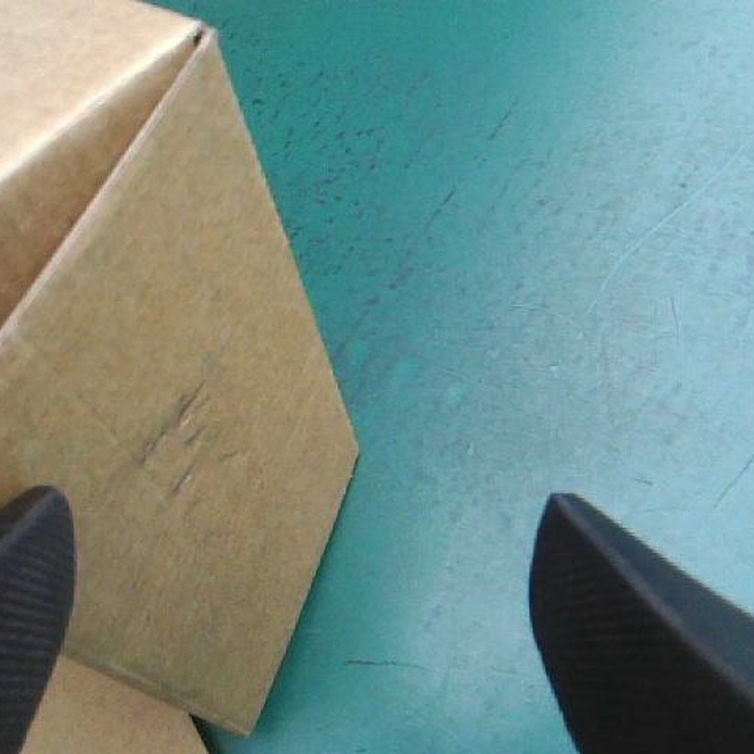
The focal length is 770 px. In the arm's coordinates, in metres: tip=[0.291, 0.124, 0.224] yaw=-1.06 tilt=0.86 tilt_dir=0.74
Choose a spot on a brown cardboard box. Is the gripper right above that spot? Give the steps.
Brown cardboard box: at (49, 289)
Where the gripper would land: (407, 644)
Offset right in the picture ≈ -0.030 m
Offset up in the picture ≈ 0.031 m
Picture right, in the arm's axes = (cos(yaw), sin(yaw)) = (cos(-1.06), sin(-1.06)) = (0.489, -0.872)
Picture up, in the arm's axes = (-sin(yaw), cos(yaw)) = (0.872, 0.489)
Move = offset right × picture right + offset up × picture up = -0.030 × (0.489, -0.872) + 0.031 × (0.872, 0.489) = (0.012, 0.041) m
Target = tip + move = (0.291, 0.124) + (0.012, 0.041) = (0.303, 0.165) m
Distance to move = √(0.012² + 0.041²) = 0.043 m
Lined up (within 0.02 m)? 0.043 ≥ 0.02, so no
